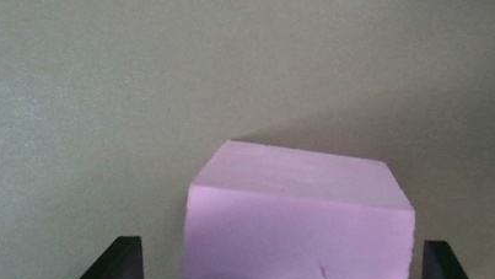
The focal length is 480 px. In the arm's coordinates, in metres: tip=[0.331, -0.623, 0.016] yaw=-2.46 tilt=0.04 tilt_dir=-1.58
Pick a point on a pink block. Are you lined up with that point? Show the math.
Pink block: at (294, 271)
Going straight down, the gripper lands at: (283, 264)
Gap right in the image ≈ 0.006 m
Gap up in the image ≈ 0.015 m
Image right, in the arm's axes = (cos(yaw), sin(yaw)) = (cos(-2.46), sin(-2.46)) = (-0.777, -0.630)
Image up, in the arm's axes = (-sin(yaw), cos(yaw)) = (0.630, -0.777)
Move = gap right × image right + gap up × image up = 0.006 × (-0.777, -0.630) + 0.015 × (0.630, -0.777) = (0.005, -0.015) m
Goal = tip + move = (0.331, -0.623) + (0.005, -0.015) = (0.336, -0.638) m
Distance to move = √(0.005² + (-0.015)²) = 0.016 m
Lined up (within 0.02 m)? 0.016 < 0.02, so yes
